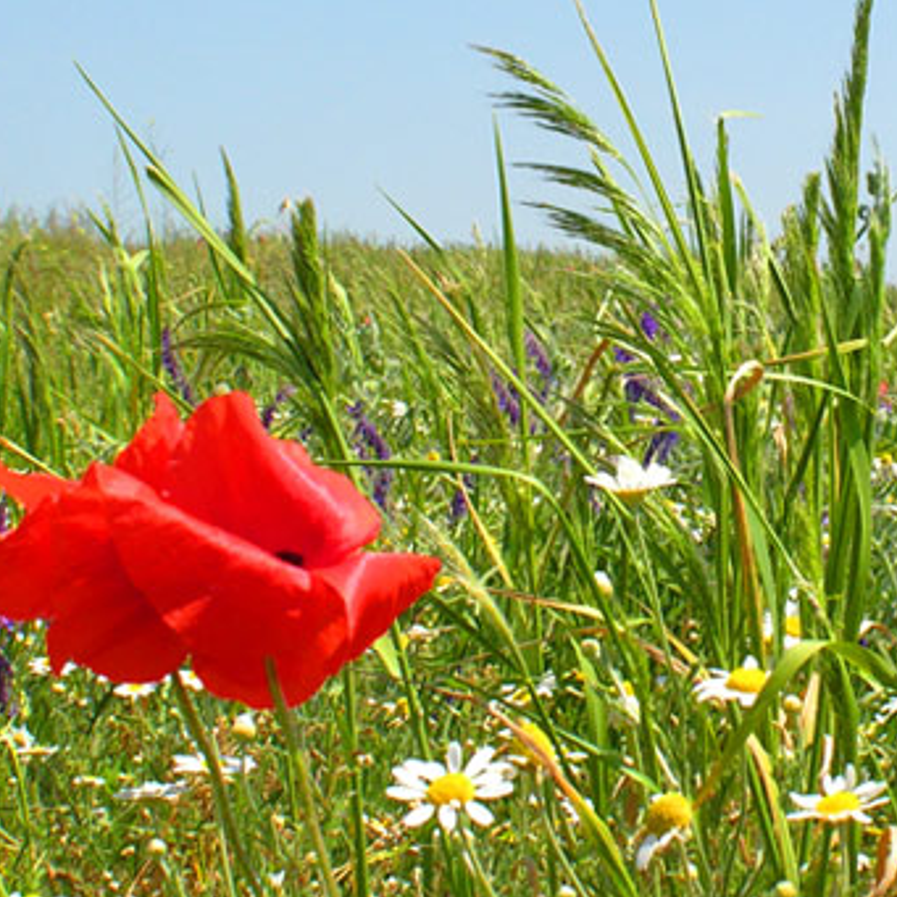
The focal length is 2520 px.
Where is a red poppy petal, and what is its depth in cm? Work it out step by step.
Position in the image: (230, 601)
Opposite edges: (111, 514), (327, 674)
Span in pixels = √((327 - 111)² + (674 - 514)²) = 269 px
True span ≈ 4.1 cm
Distance from the camera = focal length × true span / span in pixels = 2520 × 4.1 / 269 = 38.4 cm
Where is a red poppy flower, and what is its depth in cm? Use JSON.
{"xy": [198, 558], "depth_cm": 37.8}
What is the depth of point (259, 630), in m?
0.382
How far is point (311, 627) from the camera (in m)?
0.384
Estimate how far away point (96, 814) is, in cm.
62.9
